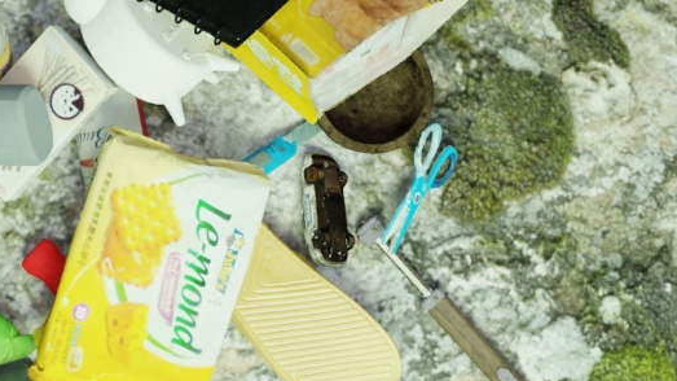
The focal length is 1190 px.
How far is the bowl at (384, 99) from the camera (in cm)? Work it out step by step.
Opposite edges: (325, 135), (428, 66)
Real size across the view ~ 12.0 cm
Size in the image = sqrt((428 - 325)**2 + (135 - 66)**2) = 124 px
Distance = focal length * real size / size in the image = 1190 * 12.0 / 124 = 115.2 cm
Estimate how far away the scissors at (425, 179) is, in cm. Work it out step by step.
Opposite edges: (442, 128), (393, 254)
Real size across the view ~ 13.3 cm
Size in the image = sqrt((442 - 393)**2 + (254 - 128)**2) = 135 px
Distance = focal length * real size / size in the image = 1190 * 13.3 / 135 = 117.2 cm
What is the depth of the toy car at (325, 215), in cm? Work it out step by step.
Opposite edges: (325, 152), (330, 265)
Real size across the view ~ 10.9 cm
Size in the image = sqrt((330 - 325)**2 + (265 - 152)**2) = 113 px
Distance = focal length * real size / size in the image = 1190 * 10.9 / 113 = 114.8 cm
